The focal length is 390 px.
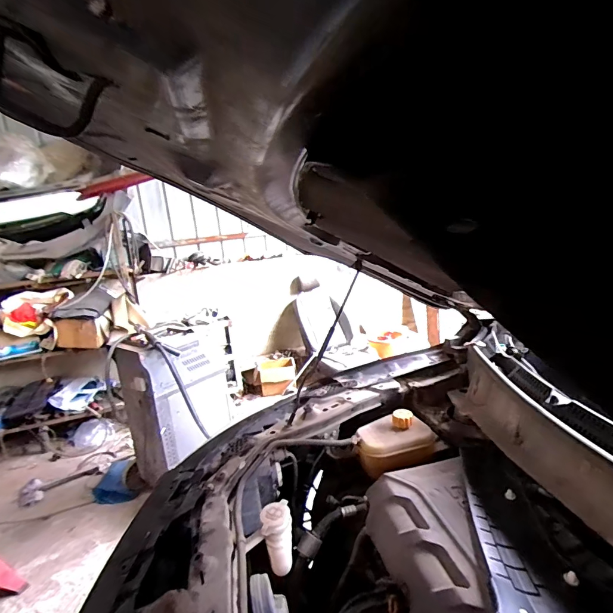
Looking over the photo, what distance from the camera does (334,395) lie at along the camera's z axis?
1092mm

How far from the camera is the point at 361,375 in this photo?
119.8cm

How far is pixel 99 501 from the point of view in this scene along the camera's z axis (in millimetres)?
2390

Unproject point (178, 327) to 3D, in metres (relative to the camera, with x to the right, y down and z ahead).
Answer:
(-0.782, 0.129, 2.360)

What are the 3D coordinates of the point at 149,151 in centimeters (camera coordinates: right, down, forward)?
(-25.2, -24.9, 62.0)

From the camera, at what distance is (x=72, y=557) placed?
6.543 feet

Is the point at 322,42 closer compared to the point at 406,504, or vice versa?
the point at 322,42

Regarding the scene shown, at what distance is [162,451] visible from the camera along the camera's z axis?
89.26 inches

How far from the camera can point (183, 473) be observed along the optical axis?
88.7cm

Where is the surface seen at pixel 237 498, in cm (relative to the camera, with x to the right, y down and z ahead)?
(-14.7, 41.2, 82.6)

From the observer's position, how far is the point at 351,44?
57.8 centimetres

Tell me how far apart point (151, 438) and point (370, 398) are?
1.705 metres

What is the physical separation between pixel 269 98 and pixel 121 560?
0.797 meters

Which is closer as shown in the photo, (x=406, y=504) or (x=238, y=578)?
(x=238, y=578)

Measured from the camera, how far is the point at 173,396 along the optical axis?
2.175 m

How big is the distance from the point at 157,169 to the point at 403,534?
80.2cm

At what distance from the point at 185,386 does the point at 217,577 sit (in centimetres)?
169.5

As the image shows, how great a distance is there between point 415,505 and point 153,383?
1685 millimetres

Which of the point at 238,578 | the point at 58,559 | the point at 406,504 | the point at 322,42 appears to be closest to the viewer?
the point at 322,42

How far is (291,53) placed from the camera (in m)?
0.548

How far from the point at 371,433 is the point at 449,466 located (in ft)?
0.652

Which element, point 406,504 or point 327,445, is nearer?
point 406,504

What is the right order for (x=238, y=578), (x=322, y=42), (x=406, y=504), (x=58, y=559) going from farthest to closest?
1. (x=58, y=559)
2. (x=406, y=504)
3. (x=238, y=578)
4. (x=322, y=42)
